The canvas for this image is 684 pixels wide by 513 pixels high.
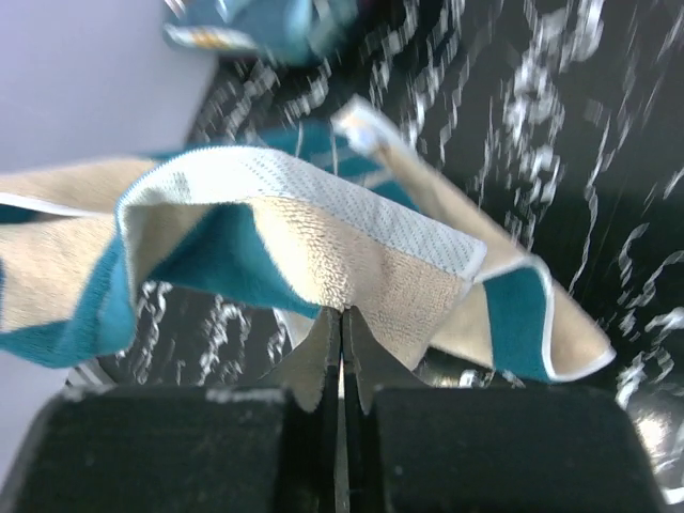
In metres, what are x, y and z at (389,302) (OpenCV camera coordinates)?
(0.016, 0.016, 0.156)

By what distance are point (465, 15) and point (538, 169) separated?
0.643 feet

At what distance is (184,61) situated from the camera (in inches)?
26.26

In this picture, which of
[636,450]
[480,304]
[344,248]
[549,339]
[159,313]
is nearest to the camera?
[636,450]

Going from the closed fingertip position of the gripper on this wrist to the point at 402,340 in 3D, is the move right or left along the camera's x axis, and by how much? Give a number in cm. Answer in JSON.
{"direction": "right", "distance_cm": 2.3}

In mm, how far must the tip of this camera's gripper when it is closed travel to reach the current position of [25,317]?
158

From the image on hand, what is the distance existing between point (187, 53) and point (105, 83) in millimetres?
140

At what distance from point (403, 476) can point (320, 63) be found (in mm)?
565

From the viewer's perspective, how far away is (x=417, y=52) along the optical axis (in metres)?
0.447

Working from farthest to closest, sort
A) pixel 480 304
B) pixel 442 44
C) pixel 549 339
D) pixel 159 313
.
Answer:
pixel 159 313, pixel 442 44, pixel 480 304, pixel 549 339

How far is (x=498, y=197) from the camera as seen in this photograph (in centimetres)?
36.0

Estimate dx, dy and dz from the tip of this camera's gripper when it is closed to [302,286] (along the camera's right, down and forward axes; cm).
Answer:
(-1.3, -1.1, -0.7)

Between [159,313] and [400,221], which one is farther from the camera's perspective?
[159,313]

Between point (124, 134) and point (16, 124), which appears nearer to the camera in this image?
point (16, 124)

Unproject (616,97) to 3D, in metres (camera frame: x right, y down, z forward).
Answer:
(0.214, -0.129, 0.328)

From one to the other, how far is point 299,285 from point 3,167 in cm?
59.2

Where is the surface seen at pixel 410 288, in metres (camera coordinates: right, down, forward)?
(0.024, 0.010, 0.155)

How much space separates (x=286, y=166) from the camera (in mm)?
142

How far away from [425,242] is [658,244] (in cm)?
23.2

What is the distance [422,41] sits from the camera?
448 mm

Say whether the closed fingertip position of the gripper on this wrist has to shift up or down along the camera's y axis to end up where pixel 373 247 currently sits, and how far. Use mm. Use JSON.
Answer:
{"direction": "up", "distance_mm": 24}

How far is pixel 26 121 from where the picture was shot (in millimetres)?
538

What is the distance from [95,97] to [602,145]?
63.3cm

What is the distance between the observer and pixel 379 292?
152mm

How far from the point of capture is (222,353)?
0.495 metres

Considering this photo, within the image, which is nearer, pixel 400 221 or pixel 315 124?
pixel 400 221

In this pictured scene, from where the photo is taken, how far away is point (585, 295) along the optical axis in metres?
0.306
